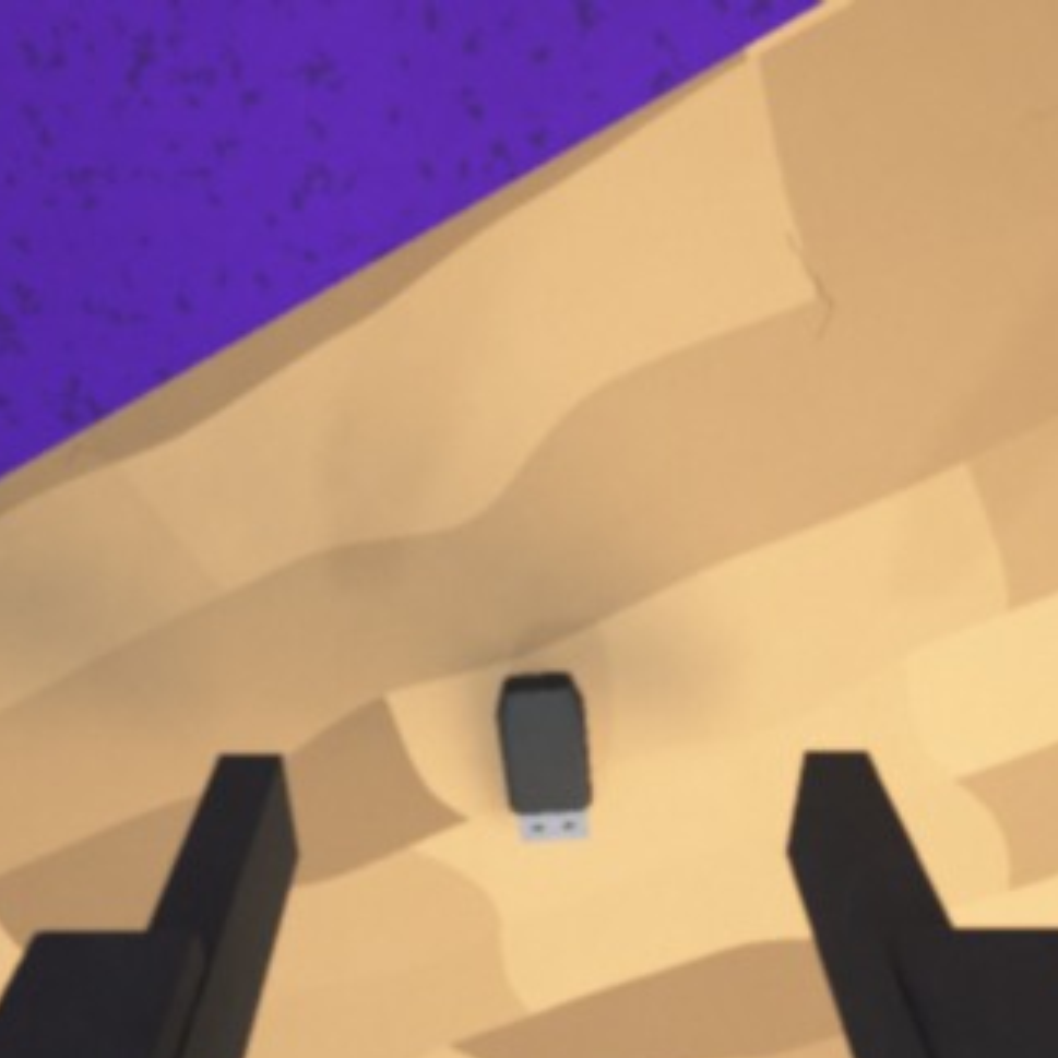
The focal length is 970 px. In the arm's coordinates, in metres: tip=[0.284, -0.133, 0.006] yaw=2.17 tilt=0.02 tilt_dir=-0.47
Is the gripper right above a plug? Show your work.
Plug: pixel (545, 755)
Spot straight below the gripper: (541, 740)
Error right in the picture: about 0.001 m
Error up in the picture: about -0.003 m
Picture right, in the arm's axes = (cos(yaw), sin(yaw)) = (cos(2.17), sin(2.17)) = (-0.564, 0.826)
Picture up, in the arm's axes = (-sin(yaw), cos(yaw)) = (-0.826, -0.564)
Move = error right * picture right + error up * picture up = 0.001 * (-0.564, 0.826) + (-0.003) * (-0.826, -0.564) = (0.002, 0.003) m
Target = tip + move = (0.284, -0.133) + (0.002, 0.003) = (0.286, -0.130) m
Length of the move = sqrt(0.002^2 + 0.003^2) = 0.004 m
Lined up (within 0.02 m)? 0.004 < 0.02, so yes
